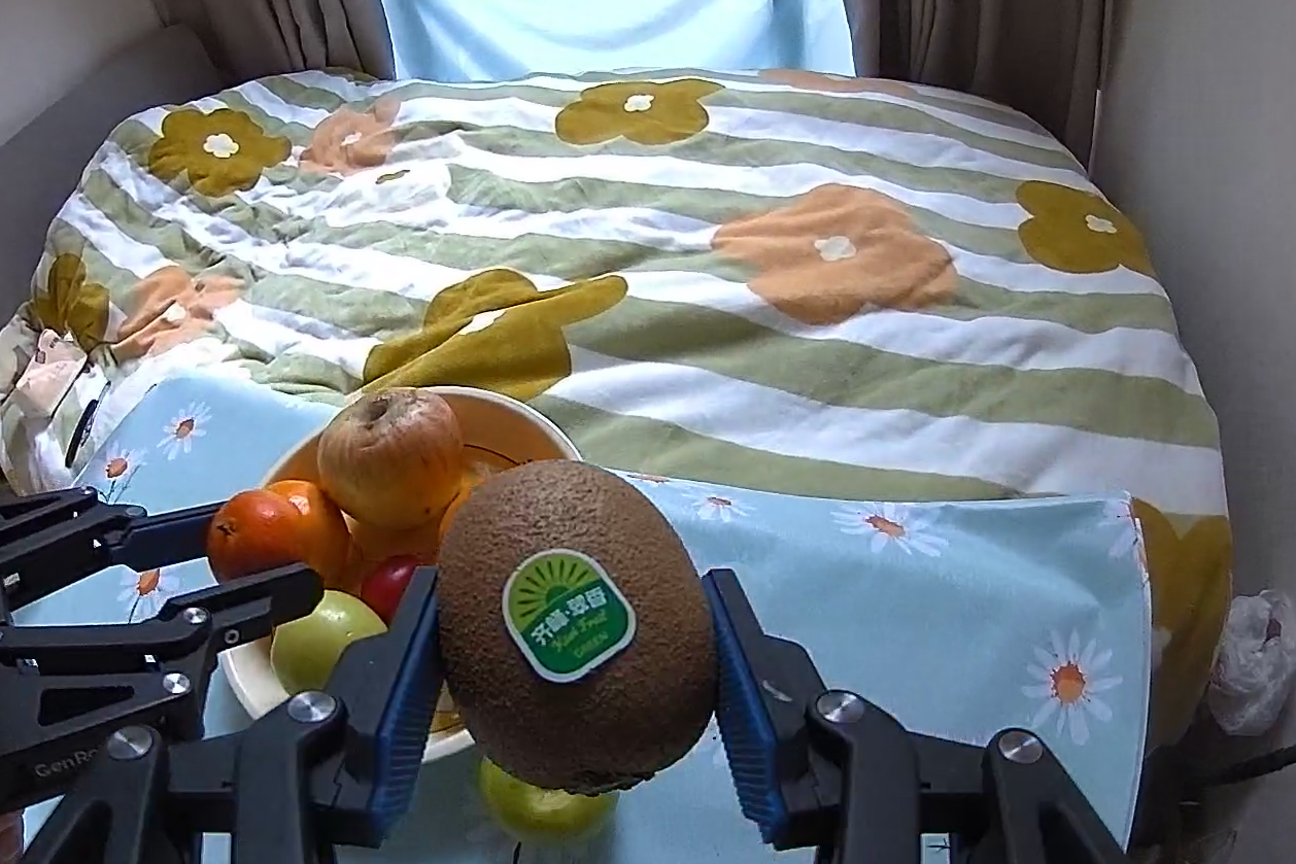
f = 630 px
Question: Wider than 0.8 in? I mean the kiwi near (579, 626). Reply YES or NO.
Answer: YES

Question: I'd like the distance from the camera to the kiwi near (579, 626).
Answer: 9.2 cm

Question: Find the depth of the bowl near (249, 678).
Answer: 25.0 cm

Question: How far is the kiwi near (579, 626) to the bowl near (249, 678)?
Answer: 23.5 cm

